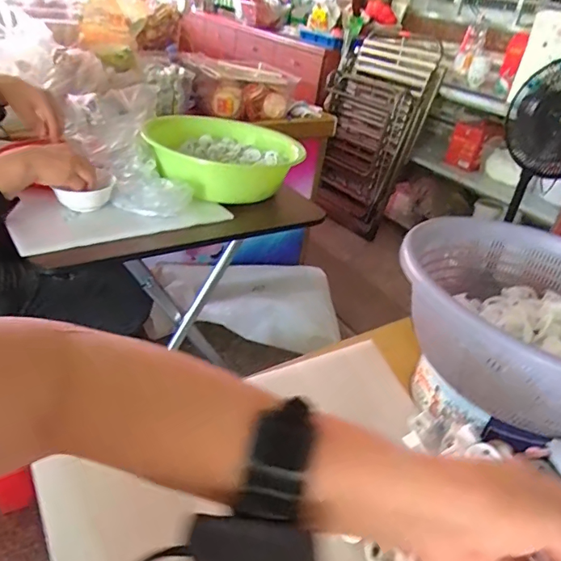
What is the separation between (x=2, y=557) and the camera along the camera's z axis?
3.340 ft

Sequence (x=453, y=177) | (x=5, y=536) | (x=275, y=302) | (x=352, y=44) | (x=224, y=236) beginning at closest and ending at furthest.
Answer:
1. (x=224, y=236)
2. (x=5, y=536)
3. (x=275, y=302)
4. (x=453, y=177)
5. (x=352, y=44)

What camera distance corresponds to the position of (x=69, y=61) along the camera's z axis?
120.7 centimetres

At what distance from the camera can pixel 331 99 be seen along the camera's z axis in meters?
2.559

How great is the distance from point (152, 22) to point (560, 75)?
1.300 metres

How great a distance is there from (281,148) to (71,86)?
1.846ft

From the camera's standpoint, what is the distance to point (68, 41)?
1499 millimetres

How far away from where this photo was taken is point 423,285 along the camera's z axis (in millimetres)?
465

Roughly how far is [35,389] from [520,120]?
1485 mm

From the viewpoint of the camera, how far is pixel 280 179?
990 millimetres

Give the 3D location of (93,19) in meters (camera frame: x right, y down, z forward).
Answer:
(-0.554, -0.772, 1.385)

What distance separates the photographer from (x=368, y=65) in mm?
2665

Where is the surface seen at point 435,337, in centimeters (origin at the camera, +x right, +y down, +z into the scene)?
(15.1, 5.6, 45.7)

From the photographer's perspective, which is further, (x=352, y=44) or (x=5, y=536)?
(x=352, y=44)

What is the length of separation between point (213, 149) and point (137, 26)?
2.415ft

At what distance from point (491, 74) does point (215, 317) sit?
1774 millimetres

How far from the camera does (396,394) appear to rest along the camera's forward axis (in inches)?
20.42

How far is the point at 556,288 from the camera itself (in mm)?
568

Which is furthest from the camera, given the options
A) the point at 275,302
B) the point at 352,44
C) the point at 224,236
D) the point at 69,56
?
the point at 352,44

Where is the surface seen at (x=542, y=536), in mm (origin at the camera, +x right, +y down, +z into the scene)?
(136, 133, 243)

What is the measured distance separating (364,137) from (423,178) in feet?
1.364

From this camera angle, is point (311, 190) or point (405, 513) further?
point (311, 190)

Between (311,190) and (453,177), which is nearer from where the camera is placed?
(311,190)
